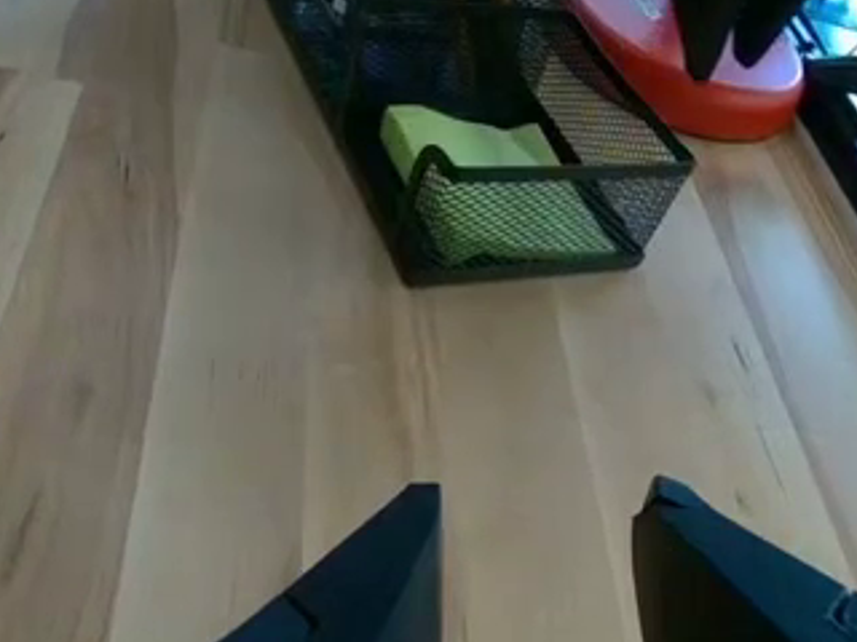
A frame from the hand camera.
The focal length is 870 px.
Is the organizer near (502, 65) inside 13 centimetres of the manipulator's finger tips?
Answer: No
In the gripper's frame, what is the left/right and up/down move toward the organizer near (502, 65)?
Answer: Right: 0.2 centimetres and up: 4.8 centimetres
